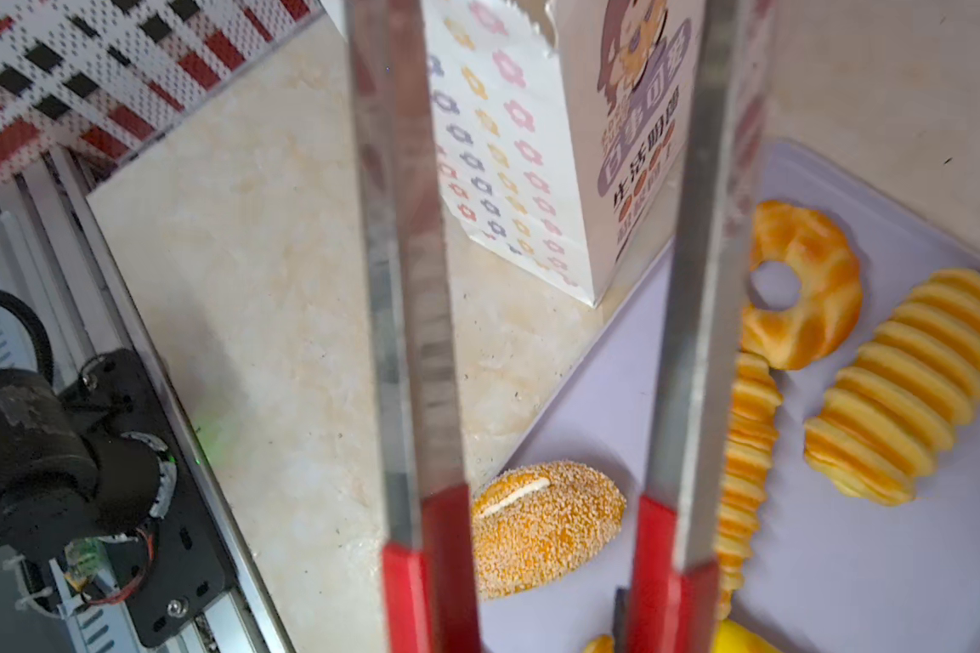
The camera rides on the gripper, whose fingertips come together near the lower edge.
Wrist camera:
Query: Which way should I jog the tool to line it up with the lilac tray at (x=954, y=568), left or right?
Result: Right
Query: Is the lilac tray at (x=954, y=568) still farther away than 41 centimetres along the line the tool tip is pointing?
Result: No
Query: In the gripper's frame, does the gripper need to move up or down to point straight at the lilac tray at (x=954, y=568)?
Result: Down
